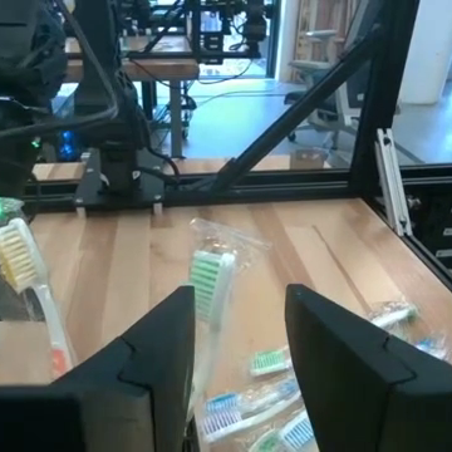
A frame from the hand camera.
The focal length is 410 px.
Relative to the hand, does the wrapped green-headed toothbrush at 207,283 fall on the left or right?
(a) left (b) right
Answer: (a)
How far does the arm still need to advance before the fingertips are even with the wrapped green-headed toothbrush at 207,283?
(a) 4 centimetres (b) 2 centimetres
Answer: (a)
